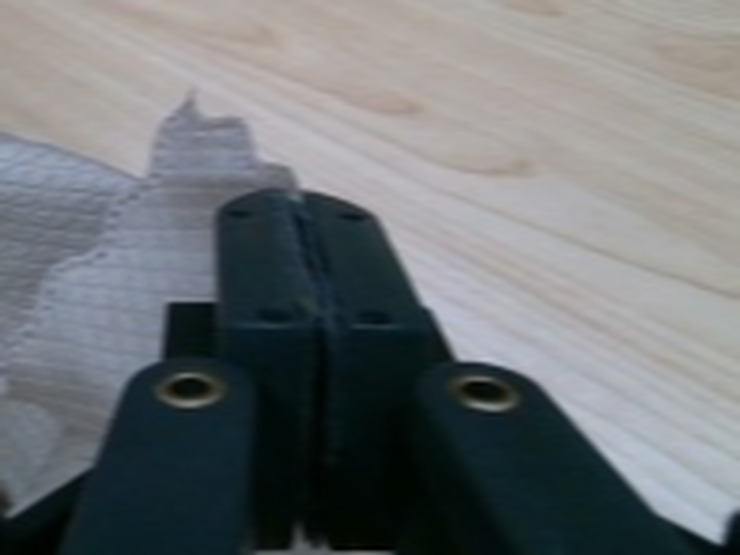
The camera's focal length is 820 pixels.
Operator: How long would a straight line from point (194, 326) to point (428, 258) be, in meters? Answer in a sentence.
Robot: That's roughly 0.118m.
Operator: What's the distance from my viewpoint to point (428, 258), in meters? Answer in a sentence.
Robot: I'd say 0.201m.
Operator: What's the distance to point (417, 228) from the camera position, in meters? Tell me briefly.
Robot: Maybe 0.205m.
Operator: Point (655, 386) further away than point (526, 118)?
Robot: No
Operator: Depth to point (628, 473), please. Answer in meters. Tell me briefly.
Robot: Approximately 0.177m.
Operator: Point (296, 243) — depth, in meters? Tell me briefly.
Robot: Somewhere near 0.095m.
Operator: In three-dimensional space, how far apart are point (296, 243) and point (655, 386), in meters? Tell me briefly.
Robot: Straight line: 0.118m.
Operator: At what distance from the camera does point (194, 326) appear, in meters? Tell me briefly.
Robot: About 0.088m.
